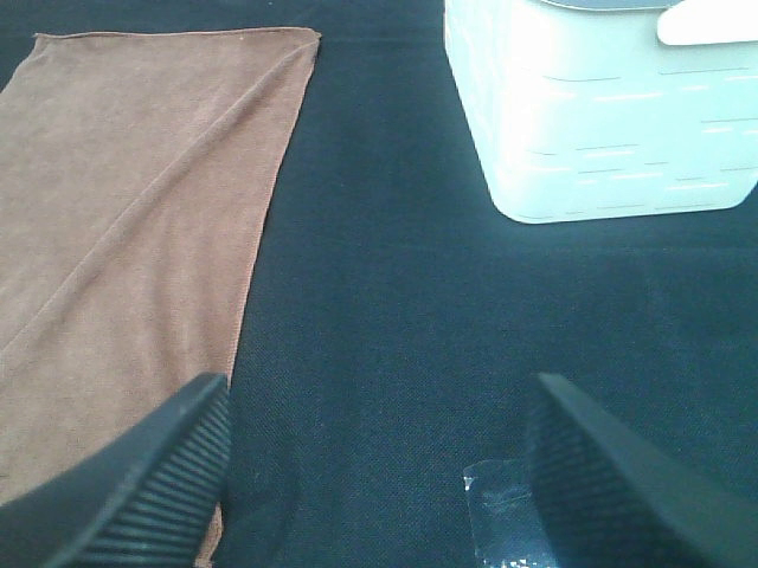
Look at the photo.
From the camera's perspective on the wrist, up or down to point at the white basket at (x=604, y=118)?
up
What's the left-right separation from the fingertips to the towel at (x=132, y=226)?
left: 19.6 centimeters
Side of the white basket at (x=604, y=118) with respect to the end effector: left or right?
right
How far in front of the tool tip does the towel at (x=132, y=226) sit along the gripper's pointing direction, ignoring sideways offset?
37.2 centimeters
